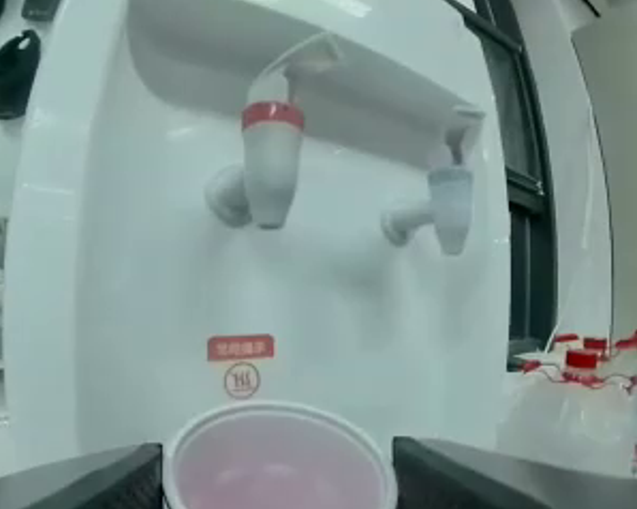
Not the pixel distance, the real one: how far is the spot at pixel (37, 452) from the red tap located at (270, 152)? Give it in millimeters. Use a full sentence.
The distance separating the spot at pixel (37, 452) and the red tap located at (270, 152) is roughly 140 mm.
